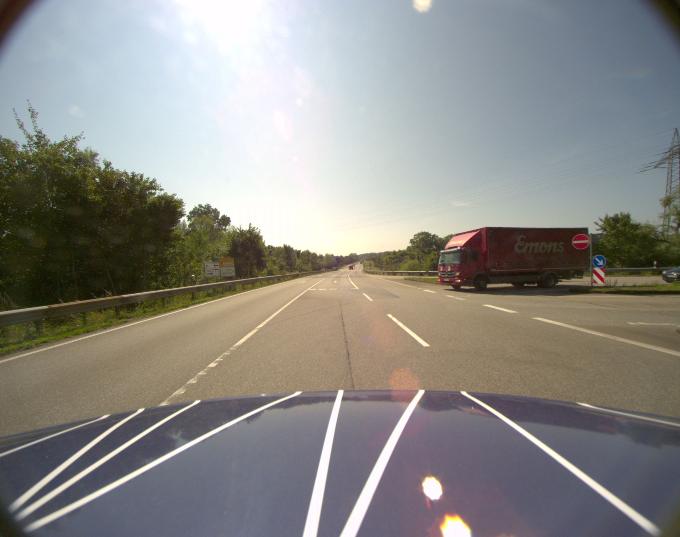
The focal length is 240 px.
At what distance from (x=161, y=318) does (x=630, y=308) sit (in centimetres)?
1595

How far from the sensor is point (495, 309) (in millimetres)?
8483

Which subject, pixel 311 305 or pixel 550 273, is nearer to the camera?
pixel 311 305

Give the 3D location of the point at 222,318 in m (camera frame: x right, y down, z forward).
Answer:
(-3.99, 1.58, 7.99)

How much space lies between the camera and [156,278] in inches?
709

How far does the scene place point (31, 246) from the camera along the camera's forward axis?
371 inches

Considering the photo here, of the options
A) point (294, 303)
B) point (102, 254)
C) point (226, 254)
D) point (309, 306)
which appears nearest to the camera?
point (309, 306)

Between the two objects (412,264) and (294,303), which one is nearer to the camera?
(294,303)

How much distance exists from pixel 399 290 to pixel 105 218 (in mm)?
16177

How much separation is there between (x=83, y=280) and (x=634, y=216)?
61068mm

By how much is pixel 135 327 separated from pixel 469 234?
54.9 feet

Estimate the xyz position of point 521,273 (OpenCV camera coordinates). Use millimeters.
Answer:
(11128, 155, 14761)

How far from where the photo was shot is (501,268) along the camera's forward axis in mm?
13564

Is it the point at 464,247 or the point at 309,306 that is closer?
the point at 309,306

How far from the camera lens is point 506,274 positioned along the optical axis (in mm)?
14406

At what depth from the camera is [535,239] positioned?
45.7 ft

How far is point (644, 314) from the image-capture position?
279 inches

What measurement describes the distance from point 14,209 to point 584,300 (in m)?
23.3

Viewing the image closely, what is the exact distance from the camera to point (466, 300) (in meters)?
10.6

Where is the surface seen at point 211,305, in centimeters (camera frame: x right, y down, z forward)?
(-579, 155, 1068)

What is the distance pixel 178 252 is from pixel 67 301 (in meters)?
8.35

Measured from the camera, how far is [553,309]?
327 inches

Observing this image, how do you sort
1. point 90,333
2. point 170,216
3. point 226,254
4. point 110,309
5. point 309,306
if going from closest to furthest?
1. point 90,333
2. point 110,309
3. point 309,306
4. point 170,216
5. point 226,254
